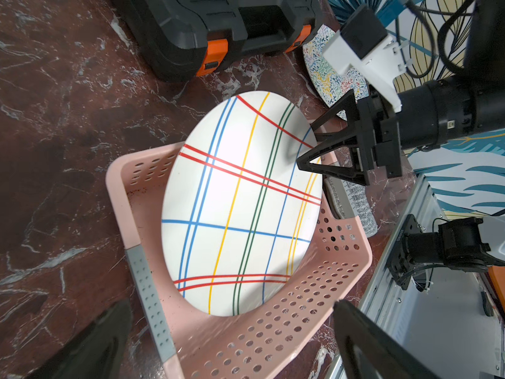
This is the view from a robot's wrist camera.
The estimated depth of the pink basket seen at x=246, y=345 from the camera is 23.3cm.
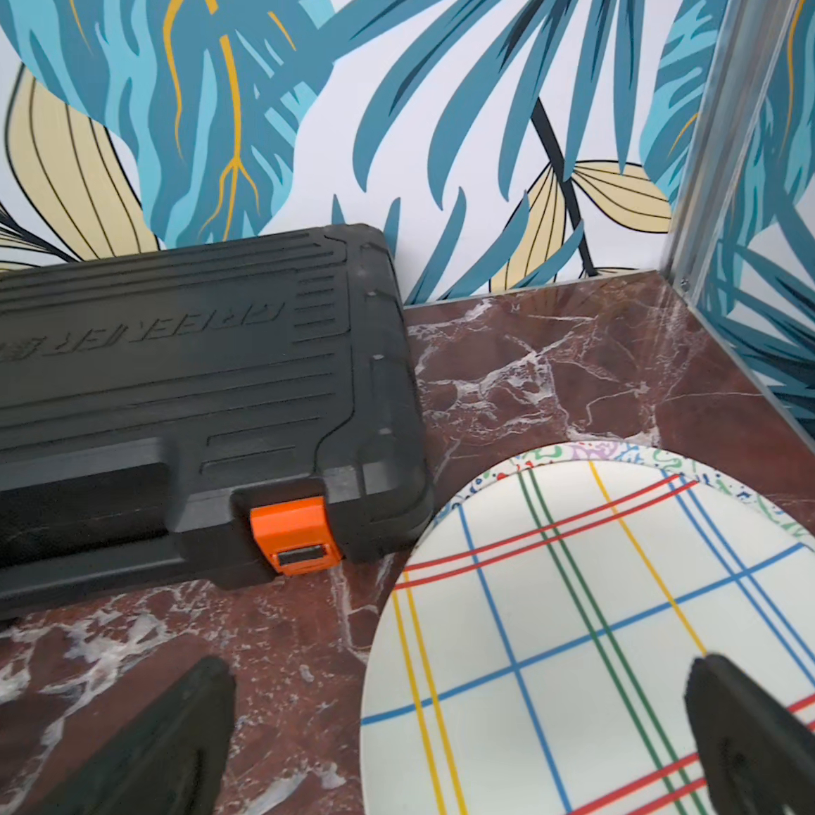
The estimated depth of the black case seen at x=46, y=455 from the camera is 25.3cm.
